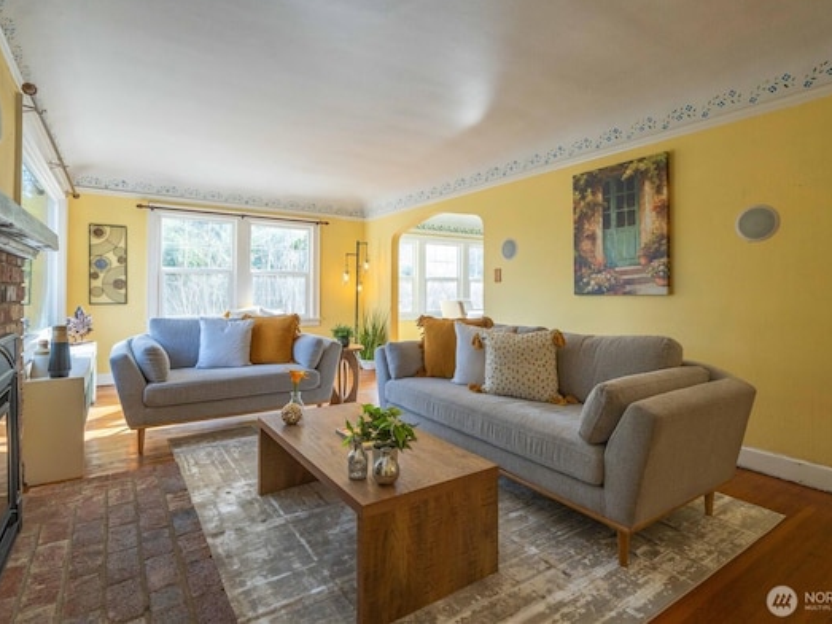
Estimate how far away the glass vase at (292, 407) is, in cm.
228.5
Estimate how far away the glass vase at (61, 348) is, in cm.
260.0
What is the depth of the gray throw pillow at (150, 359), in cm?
301.8
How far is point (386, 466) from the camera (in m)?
1.58
